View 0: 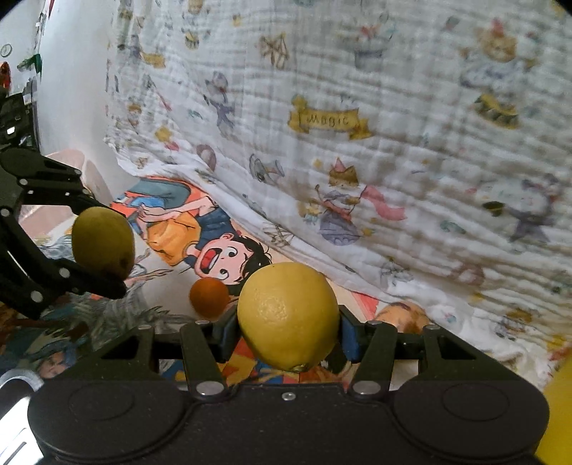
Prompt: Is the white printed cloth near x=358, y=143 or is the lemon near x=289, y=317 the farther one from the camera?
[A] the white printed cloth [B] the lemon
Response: [A] the white printed cloth

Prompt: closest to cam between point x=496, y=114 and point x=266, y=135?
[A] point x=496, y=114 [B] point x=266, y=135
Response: [A] point x=496, y=114

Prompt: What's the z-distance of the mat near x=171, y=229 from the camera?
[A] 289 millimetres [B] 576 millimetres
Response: [A] 289 millimetres

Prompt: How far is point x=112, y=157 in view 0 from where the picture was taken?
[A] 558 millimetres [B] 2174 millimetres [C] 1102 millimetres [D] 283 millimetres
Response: [A] 558 millimetres

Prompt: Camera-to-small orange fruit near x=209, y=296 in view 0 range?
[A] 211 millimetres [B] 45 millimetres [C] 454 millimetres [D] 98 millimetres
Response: [A] 211 millimetres

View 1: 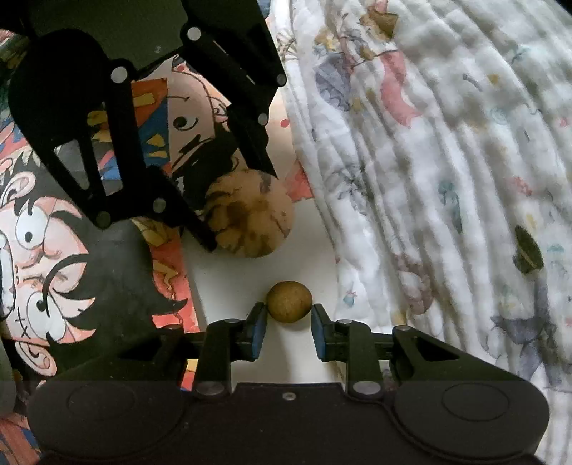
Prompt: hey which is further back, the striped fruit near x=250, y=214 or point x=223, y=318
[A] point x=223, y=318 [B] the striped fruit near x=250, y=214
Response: [A] point x=223, y=318

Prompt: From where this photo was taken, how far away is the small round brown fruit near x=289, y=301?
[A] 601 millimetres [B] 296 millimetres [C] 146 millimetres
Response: [C] 146 millimetres

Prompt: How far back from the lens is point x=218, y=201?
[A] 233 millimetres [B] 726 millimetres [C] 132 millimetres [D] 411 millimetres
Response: [C] 132 millimetres

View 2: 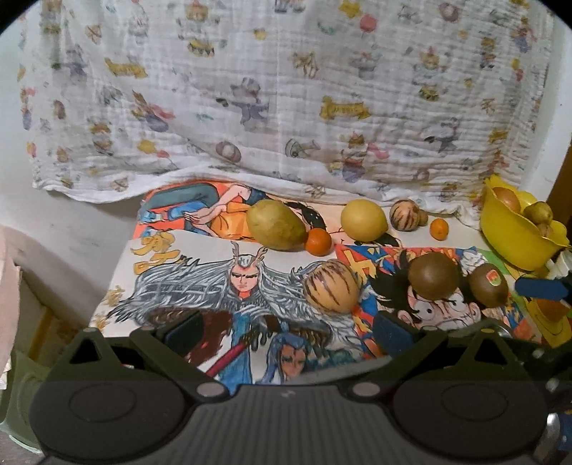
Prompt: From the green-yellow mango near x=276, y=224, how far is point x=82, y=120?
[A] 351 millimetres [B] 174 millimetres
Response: [A] 351 millimetres

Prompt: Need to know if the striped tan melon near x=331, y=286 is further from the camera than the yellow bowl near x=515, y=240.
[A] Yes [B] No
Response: [B] No

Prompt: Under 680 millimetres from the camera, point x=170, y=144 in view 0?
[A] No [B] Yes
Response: [B] Yes

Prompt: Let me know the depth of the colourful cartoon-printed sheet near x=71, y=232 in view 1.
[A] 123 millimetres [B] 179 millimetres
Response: [A] 123 millimetres

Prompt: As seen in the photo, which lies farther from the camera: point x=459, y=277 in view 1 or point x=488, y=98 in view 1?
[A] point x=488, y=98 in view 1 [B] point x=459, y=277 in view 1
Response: [B] point x=459, y=277 in view 1

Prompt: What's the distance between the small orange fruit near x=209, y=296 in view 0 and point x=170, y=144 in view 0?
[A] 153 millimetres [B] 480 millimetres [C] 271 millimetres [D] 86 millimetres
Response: [C] 271 millimetres

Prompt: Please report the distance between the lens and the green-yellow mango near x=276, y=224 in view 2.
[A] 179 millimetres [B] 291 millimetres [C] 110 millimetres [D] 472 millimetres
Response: [B] 291 millimetres

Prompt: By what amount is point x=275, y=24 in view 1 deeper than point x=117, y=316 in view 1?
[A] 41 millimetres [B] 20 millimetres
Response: [A] 41 millimetres

